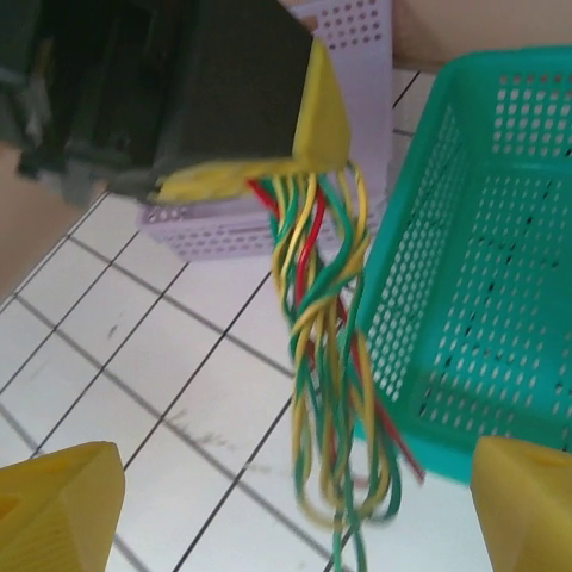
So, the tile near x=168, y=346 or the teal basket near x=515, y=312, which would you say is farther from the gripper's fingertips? the tile
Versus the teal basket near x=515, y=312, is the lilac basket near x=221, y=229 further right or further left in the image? left
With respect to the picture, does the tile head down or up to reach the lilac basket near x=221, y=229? up
